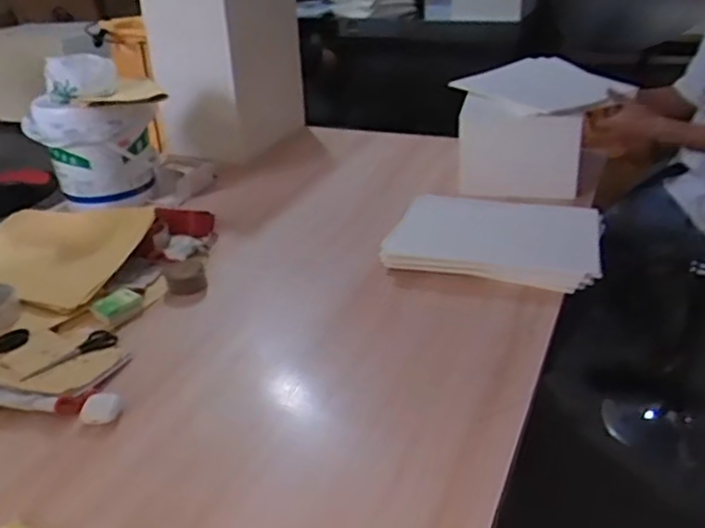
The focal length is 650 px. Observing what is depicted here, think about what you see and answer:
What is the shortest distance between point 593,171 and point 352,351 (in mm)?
724

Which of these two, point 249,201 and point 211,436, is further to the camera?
point 249,201

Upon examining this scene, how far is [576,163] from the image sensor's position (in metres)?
1.40

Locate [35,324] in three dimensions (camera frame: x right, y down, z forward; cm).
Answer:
(-53.1, 10.2, 109.3)

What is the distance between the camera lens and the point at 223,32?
4.824 ft

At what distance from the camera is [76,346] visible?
105.1 cm

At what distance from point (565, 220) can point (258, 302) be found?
605 mm

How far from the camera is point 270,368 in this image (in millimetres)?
1064

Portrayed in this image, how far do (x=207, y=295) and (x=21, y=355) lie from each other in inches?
12.15

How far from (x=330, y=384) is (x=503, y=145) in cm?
64.2

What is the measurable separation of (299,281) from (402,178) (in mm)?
492

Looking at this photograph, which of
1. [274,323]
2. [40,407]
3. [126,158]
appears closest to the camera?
[40,407]

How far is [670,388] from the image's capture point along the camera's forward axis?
186.4cm

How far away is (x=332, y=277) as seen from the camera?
1293 mm

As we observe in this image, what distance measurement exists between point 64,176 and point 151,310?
0.50 m

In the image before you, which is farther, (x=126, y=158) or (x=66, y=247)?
(x=126, y=158)

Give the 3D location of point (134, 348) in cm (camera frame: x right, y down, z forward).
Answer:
(-34.3, 13.3, 102.4)

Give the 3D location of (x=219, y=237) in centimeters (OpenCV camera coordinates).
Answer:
(-27.4, -5.4, 134.1)

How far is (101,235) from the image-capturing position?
3.938 ft

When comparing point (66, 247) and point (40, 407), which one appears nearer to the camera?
point (40, 407)

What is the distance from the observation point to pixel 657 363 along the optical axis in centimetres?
186.6

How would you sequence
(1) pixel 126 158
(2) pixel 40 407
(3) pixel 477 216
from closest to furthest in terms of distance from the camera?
(2) pixel 40 407
(3) pixel 477 216
(1) pixel 126 158

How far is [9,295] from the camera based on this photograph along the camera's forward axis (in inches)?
43.56
